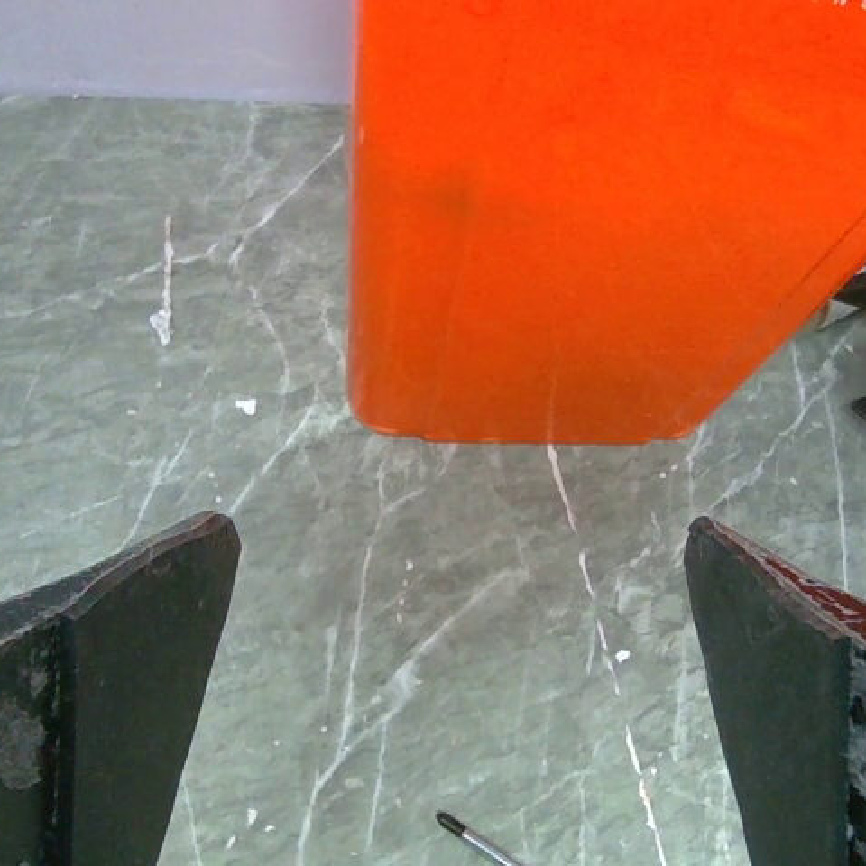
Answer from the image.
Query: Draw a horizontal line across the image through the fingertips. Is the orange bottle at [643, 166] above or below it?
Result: In the image, the orange bottle at [643, 166] is above the fingertips.
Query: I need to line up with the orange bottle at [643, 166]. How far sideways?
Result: Roughly 0.06 m right.
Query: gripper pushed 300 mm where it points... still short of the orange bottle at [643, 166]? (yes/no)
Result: no
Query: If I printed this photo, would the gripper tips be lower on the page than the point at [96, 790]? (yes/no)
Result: No.
